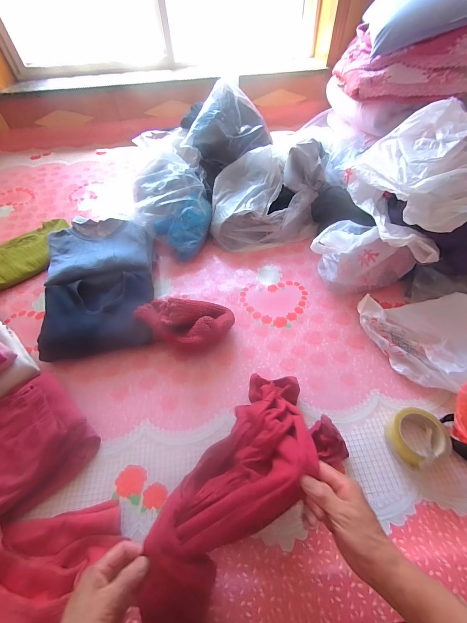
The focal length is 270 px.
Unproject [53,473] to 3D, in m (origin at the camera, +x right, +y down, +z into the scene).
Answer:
(-0.337, 0.303, 0.497)

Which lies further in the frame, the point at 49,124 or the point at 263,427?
the point at 49,124

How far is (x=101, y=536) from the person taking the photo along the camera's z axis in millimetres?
443

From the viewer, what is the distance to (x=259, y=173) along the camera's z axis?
36.13 inches

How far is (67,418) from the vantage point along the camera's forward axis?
0.536 m

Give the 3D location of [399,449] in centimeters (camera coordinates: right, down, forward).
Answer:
(31.0, 25.7, 49.8)

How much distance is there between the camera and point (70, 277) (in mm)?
759

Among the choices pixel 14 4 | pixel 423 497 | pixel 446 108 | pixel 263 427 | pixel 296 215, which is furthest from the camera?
pixel 14 4

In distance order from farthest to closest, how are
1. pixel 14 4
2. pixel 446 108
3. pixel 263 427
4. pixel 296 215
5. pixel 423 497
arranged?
1. pixel 14 4
2. pixel 296 215
3. pixel 446 108
4. pixel 423 497
5. pixel 263 427

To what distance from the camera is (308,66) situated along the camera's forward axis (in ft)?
4.736

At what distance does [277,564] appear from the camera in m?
0.434

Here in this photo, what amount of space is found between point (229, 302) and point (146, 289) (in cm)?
24.1

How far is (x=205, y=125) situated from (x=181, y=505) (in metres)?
1.031

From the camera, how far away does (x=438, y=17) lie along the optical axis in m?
0.856

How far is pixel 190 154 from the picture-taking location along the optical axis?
1003 mm

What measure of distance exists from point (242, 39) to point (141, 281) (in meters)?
1.666

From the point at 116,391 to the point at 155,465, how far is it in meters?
0.194

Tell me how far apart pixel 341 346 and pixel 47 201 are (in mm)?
1331

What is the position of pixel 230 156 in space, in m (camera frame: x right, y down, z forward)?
(-0.011, -0.556, 0.956)

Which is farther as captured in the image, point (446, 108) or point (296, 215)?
point (296, 215)

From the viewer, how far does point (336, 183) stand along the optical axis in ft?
2.917

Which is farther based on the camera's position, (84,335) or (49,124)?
(49,124)

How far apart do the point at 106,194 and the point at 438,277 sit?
1.291 metres
